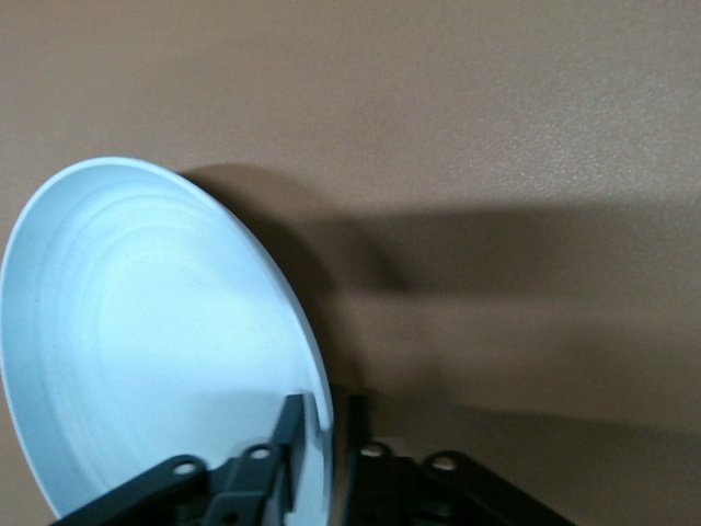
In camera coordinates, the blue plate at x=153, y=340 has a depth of 20 cm.
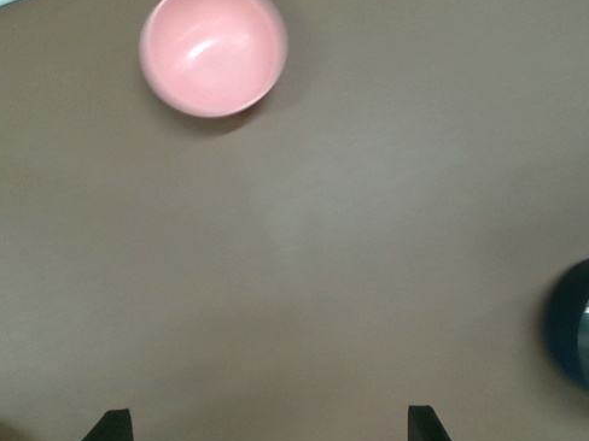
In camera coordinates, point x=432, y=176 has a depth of 52 cm.
